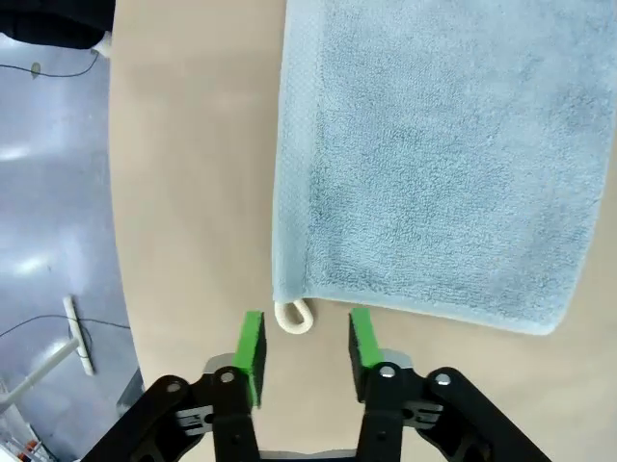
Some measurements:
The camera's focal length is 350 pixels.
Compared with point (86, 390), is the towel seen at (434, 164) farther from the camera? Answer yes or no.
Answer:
no
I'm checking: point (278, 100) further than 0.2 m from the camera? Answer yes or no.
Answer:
no
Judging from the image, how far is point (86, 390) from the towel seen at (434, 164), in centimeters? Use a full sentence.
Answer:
The direct distance between point (86, 390) and the towel seen at (434, 164) works out to 235.8 cm.
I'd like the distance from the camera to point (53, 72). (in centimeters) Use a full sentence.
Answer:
Looking through the camera, point (53, 72) is about 110.1 cm away.
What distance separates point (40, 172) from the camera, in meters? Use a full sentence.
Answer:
From the viewpoint of this photo, point (40, 172) is 1.271 m away.
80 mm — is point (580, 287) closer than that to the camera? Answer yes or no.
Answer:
no
